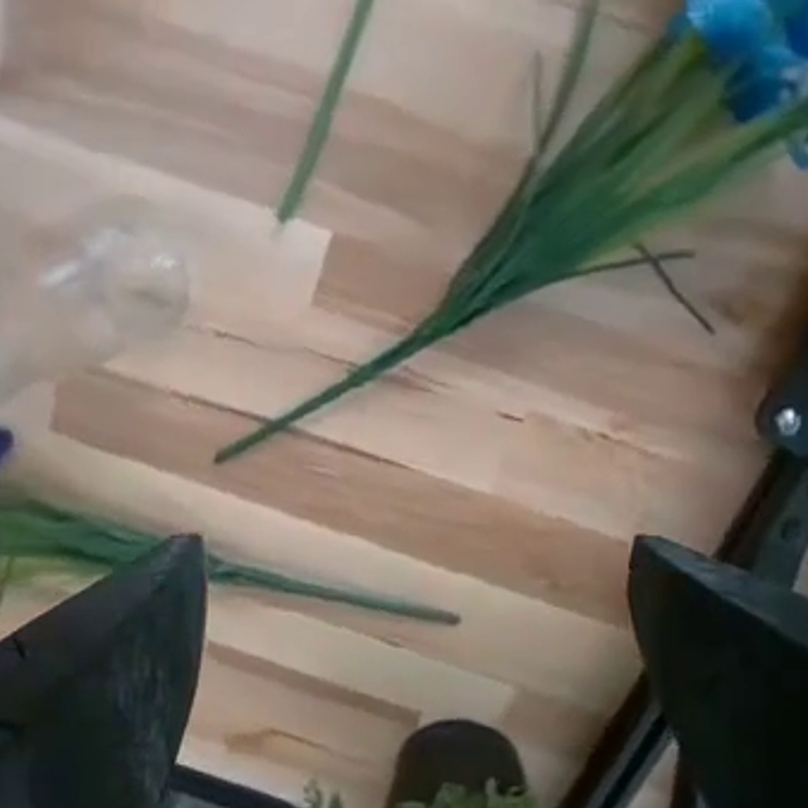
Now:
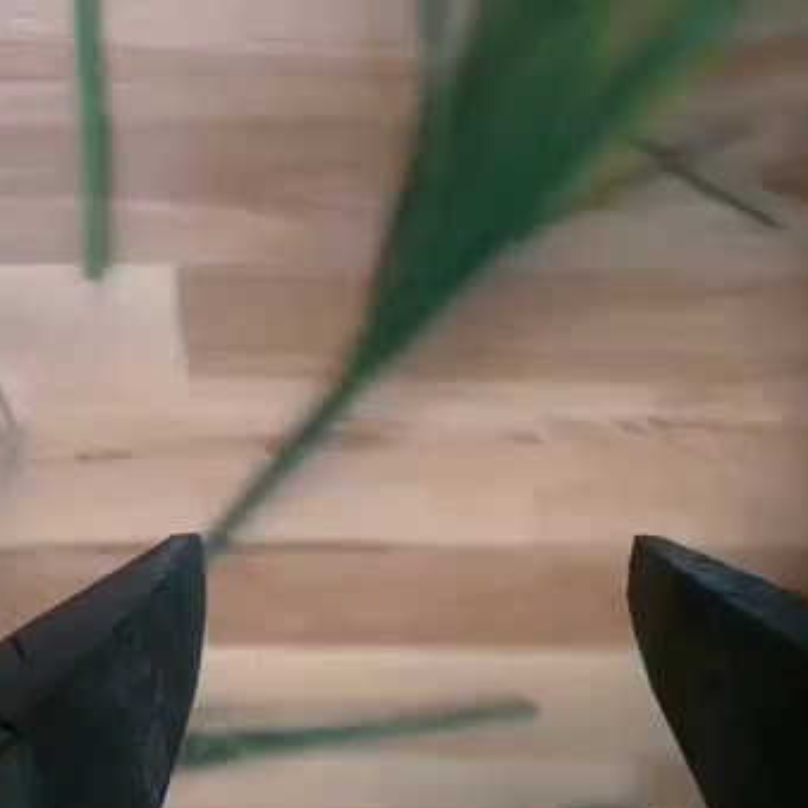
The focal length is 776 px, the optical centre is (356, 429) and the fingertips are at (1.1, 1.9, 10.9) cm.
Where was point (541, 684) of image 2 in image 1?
[465, 603]
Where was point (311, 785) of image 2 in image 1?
[273, 633]
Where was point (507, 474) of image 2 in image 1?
[492, 439]
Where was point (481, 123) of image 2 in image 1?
[551, 206]
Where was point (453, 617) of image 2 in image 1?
[419, 531]
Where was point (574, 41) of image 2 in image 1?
[618, 173]
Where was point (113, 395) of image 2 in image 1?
[257, 300]
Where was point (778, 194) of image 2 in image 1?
[718, 312]
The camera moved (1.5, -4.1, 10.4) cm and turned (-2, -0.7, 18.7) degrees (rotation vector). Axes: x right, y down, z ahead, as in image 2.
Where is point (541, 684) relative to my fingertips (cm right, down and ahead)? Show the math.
Same point in image 1: (465, 603)
Lens distortion: small
With the camera's turn undone = (465, 603) rotated by (2, 0.7, -18.7) degrees = (519, 530)
Disparity in y = 530 - 684 = -154 px
Pixels from centre = 530 - 429 = 101 px
Depth = (focal length * move down - pixels from centre * move ahead) / disparity = (776 * (-4.1) - 101 * 10.4) / (-154) = (-3181.6 - 1050.4) / (-154) = -4232 / (-154) = 27.5 cm
Right of the camera = (x - centre x) * depth / focal length = (541 - 356) * 27.5 / 776 = 6.6 cm
Down from the camera = (y - centre y) * depth / focal length = (684 - 429) * 27.5 / 776 = 9.0 cm
From the fingertips = (right, down, depth) - fingertips = (6.6, 9.0, 27.5) - (1.1, 1.9, 10.9) = (5.5, 7.1, 16.6) cm
Between the fingers? no
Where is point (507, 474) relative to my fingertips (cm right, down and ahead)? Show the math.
Same point in image 1: (492, 439)
Lens distortion: small
With the camera's turn undone = (492, 439) rotated by (2, 0.7, -18.7) degrees = (493, 367)
Disparity in y = 367 - 474 = -107 px
Pixels from centre = 367 - 429 = -62 px
Depth = (focal length * move down - pixels from centre * move ahead) / disparity = (776 * (-4.1) - (-62) * 10.4) / (-107) = (-3181.6 - (-644.8)) / (-107) = -2536.8 / (-107) = 23.7 cm
Right of the camera = (x - centre x) * depth / focal length = (507 - 356) * 23.7 / 776 = 4.6 cm
Down from the camera = (y - centre y) * depth / focal length = (474 - 429) * 23.7 / 776 = 1.4 cm
From the fingertips = (right, down, depth) - fingertips = (4.6, 1.4, 23.7) - (1.1, 1.9, 10.9) = (3.5, -0.5, 12.8) cm
Between the fingers? no
